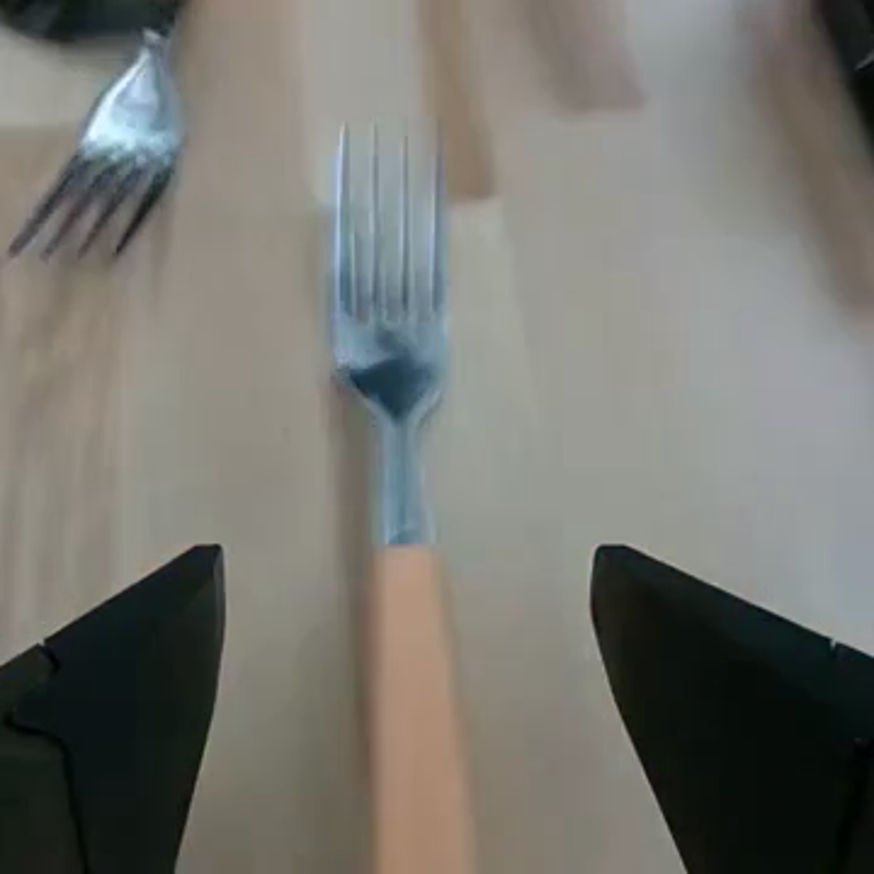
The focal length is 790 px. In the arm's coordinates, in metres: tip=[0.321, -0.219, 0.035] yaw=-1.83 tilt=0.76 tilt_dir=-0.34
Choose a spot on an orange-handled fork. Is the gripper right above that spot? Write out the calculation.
Orange-handled fork: at (396, 523)
Spot straight below the gripper: (380, 628)
Offset right in the image ~ 0.004 m
Offset up in the image ~ 0.021 m
Image right, in the arm's axes = (cos(yaw), sin(yaw)) = (cos(-1.83), sin(-1.83)) = (-0.256, -0.967)
Image up, in the arm's axes = (-sin(yaw), cos(yaw)) = (0.967, -0.256)
Move = offset right * image right + offset up * image up = 0.004 * (-0.256, -0.967) + 0.021 * (0.967, -0.256) = (0.019, -0.009) m
Target = tip + move = (0.321, -0.219) + (0.019, -0.009) = (0.340, -0.228) m
Distance to move = sqrt(0.019**2 + (-0.009)**2) = 0.021 m
Lined up (within 0.02 m)? 0.021 >= 0.02, so no
